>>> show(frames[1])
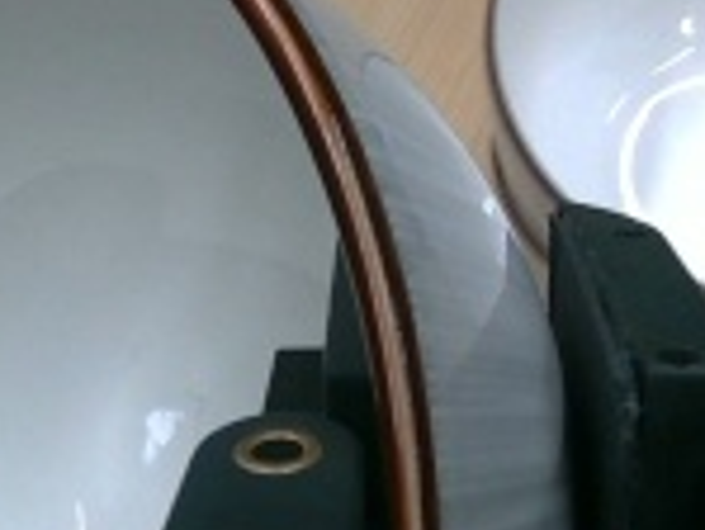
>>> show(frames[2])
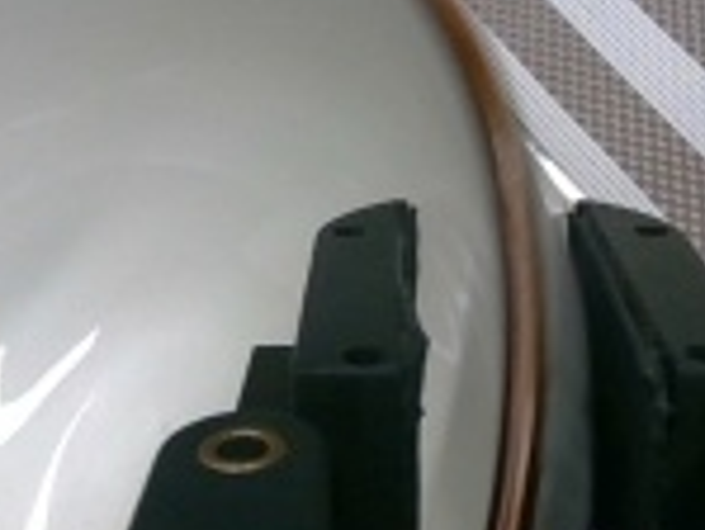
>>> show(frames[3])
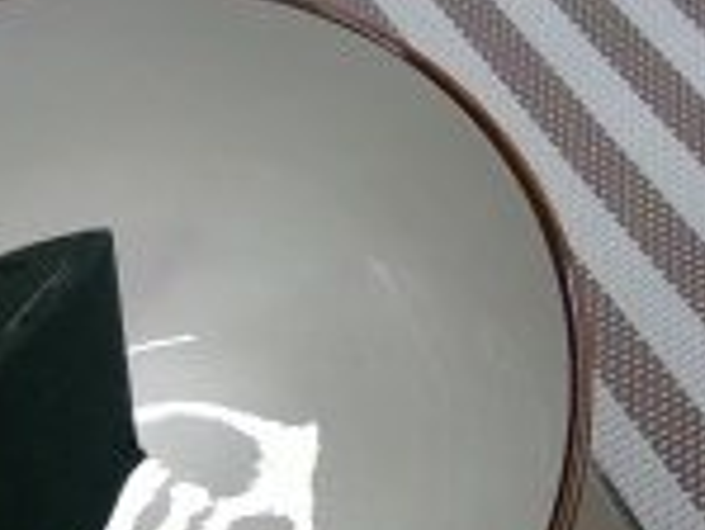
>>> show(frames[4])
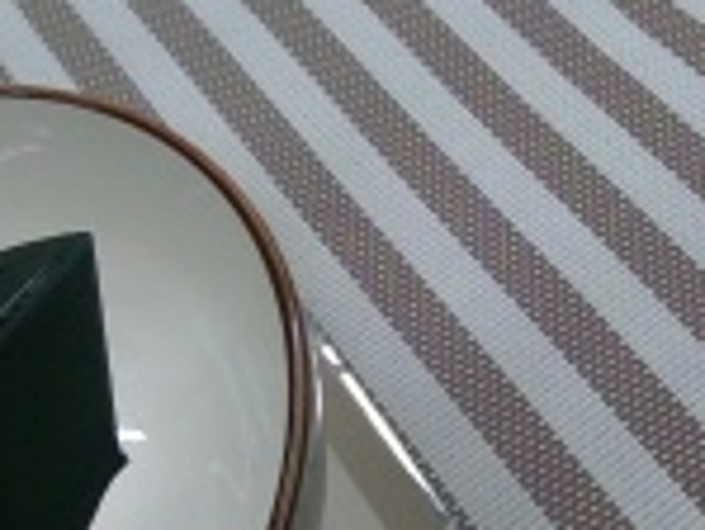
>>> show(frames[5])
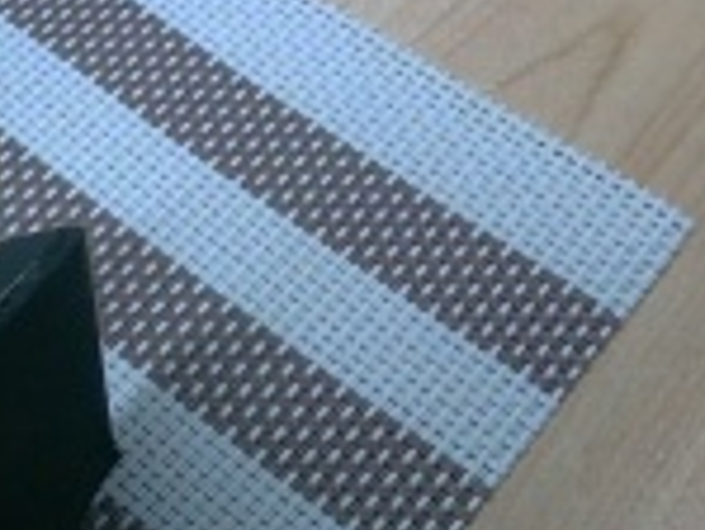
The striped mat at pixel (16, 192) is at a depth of 117 mm.
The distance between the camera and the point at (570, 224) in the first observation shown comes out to 109 mm.
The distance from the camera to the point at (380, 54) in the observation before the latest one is 249 mm.
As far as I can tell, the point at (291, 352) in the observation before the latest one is 130 mm from the camera.
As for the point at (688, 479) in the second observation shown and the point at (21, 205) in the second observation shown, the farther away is the point at (21, 205) in the second observation shown.
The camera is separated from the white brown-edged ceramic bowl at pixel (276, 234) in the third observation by 158 mm.
